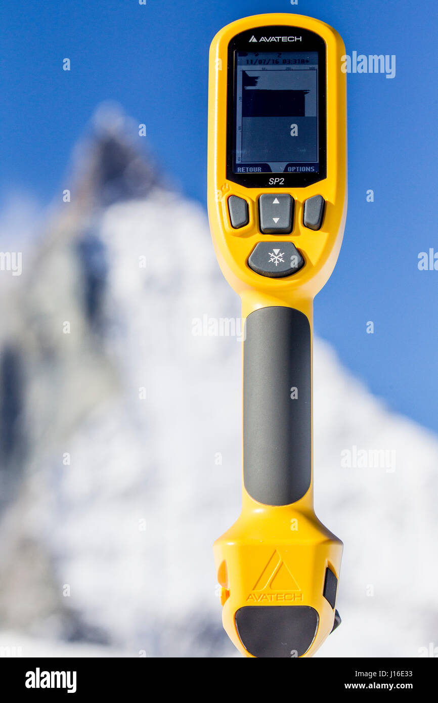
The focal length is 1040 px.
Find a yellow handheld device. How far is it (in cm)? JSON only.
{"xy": [277, 309], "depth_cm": 53.3}
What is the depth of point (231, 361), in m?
0.604
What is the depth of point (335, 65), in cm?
54.1
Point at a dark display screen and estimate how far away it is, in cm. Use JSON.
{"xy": [276, 113], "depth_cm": 54.0}
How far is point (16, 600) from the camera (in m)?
0.602
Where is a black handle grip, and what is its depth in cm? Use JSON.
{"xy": [277, 406], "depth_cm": 52.6}
